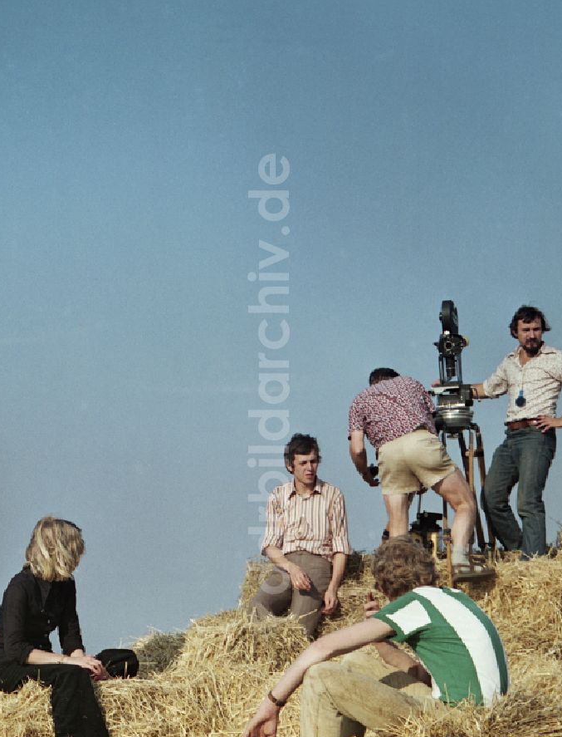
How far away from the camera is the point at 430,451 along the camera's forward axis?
7479 millimetres

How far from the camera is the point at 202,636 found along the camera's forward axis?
631 centimetres

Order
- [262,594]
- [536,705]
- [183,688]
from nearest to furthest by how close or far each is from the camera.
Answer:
[536,705]
[183,688]
[262,594]

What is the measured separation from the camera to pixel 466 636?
160 inches

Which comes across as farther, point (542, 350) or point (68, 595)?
point (542, 350)

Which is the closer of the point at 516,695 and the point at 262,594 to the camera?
the point at 516,695

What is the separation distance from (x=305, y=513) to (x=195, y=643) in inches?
53.3

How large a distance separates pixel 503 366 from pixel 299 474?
2209 mm

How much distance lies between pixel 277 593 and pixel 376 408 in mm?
1465

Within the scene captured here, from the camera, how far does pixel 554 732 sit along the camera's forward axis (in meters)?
3.87

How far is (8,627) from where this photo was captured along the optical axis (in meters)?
5.80

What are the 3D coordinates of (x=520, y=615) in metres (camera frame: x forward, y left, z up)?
(7.22, -1.60, -1.64)

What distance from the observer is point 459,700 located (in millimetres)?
4046

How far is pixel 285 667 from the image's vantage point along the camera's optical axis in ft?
20.9

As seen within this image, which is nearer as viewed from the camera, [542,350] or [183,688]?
[183,688]

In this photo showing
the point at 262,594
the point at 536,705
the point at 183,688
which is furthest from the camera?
the point at 262,594

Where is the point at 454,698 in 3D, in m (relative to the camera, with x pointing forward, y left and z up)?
(4.06, -0.65, -1.23)

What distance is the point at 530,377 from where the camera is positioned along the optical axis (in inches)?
331

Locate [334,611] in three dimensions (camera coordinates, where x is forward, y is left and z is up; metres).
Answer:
(7.21, -0.35, -1.61)

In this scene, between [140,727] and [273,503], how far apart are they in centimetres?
225

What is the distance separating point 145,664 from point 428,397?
2733 mm

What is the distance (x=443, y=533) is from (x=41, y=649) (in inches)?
119

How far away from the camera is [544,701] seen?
4.04m
